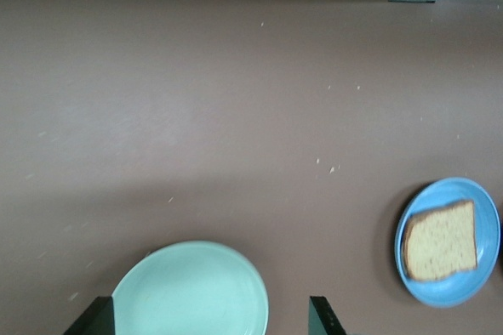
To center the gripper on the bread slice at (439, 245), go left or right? right
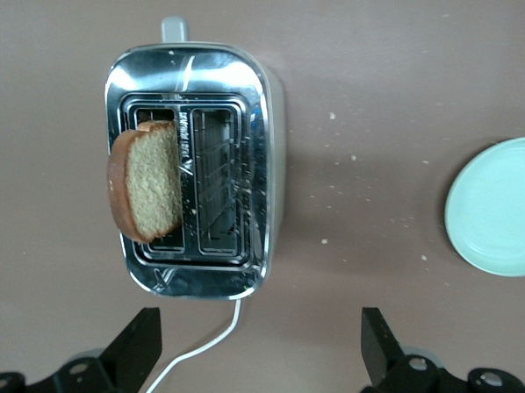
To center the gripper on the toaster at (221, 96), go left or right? left
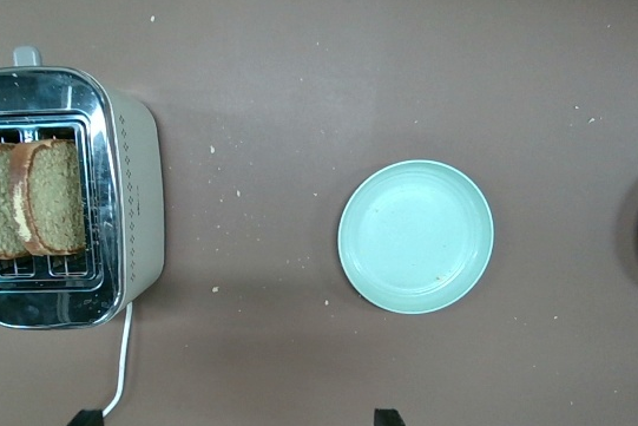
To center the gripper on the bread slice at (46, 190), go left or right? left
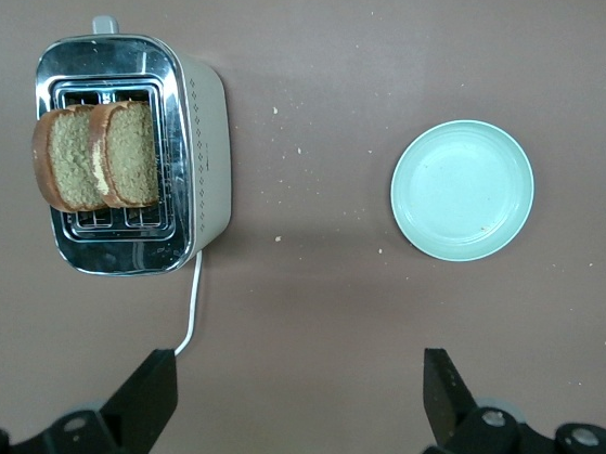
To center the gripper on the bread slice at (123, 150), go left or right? left
